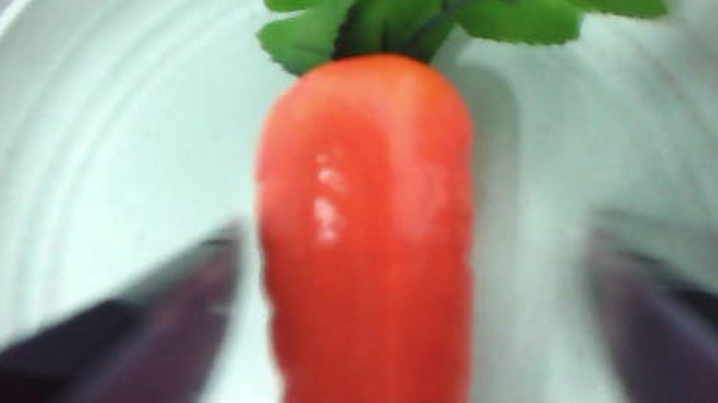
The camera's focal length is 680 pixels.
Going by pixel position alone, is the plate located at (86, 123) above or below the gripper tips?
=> above
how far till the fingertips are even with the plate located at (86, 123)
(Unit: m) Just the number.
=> 0.043
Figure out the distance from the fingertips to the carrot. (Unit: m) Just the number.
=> 0.022
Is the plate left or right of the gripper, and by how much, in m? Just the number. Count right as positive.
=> -0.082
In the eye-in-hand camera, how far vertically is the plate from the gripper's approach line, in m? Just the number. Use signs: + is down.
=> -0.006
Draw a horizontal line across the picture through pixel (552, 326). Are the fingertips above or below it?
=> above
